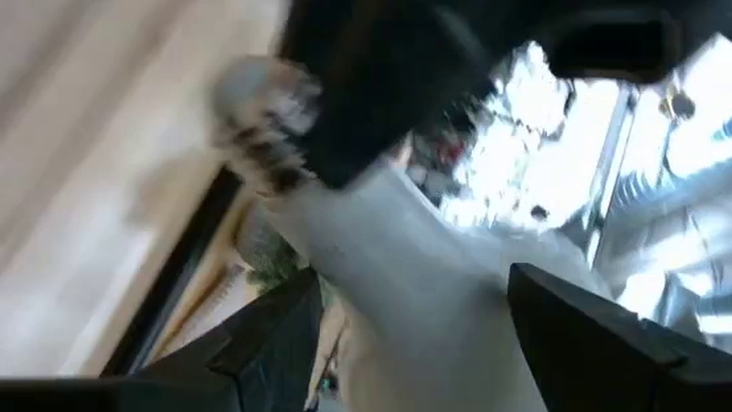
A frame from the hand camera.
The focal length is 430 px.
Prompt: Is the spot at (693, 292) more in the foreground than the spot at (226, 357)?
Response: no

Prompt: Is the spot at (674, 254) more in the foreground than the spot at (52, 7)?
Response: no

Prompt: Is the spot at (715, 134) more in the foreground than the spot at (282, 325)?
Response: no

